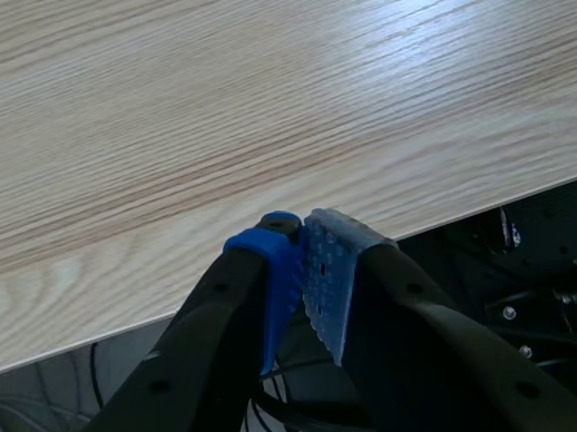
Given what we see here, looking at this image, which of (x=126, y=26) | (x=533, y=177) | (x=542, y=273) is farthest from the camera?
(x=542, y=273)

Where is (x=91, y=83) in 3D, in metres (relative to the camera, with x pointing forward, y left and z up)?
(0.212, 0.084, 0.057)

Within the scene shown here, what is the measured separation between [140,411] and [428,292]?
5.2cm

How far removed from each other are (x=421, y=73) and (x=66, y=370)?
0.878m

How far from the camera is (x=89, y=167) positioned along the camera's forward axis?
8.14 inches

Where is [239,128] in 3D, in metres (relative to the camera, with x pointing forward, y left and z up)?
(0.205, 0.020, 0.035)

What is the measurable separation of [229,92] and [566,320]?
0.311 m

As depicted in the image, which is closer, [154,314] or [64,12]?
[154,314]

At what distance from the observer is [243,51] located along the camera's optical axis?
0.689ft

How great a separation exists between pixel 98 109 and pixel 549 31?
0.605 ft

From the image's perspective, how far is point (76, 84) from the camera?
0.213m

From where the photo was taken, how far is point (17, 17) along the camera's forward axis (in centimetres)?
22.0

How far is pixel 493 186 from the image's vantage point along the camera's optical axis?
7.69 inches

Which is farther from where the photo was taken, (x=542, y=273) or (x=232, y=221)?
(x=542, y=273)

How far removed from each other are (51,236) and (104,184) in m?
0.030

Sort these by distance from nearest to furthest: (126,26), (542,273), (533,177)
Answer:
(533,177) < (126,26) < (542,273)

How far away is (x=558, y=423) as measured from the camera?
6.1 cm

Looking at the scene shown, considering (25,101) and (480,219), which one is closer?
(25,101)

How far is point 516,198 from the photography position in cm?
19.5

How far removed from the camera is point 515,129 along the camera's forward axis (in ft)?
0.649

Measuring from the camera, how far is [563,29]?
20.2 centimetres

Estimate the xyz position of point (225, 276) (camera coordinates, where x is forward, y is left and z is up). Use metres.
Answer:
(0.095, 0.012, -0.011)

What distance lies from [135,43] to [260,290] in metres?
0.158
